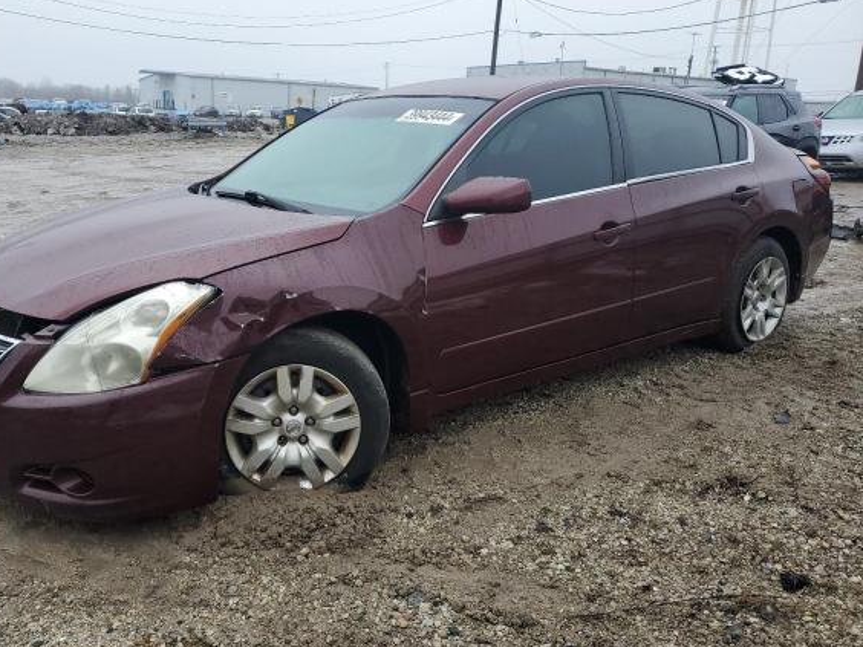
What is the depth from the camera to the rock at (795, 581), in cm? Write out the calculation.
Opposite edges: (778, 579), (811, 585)
Physical size parallel to the image plane ≈ 10.8 cm
Apparent size = √((811 − 778)² + (585 − 579)²) = 34 px
Focal length ≈ 810 px
Depth = focal length × physical size / apparent size = 810 × 10.8 / 34 = 257.3 cm
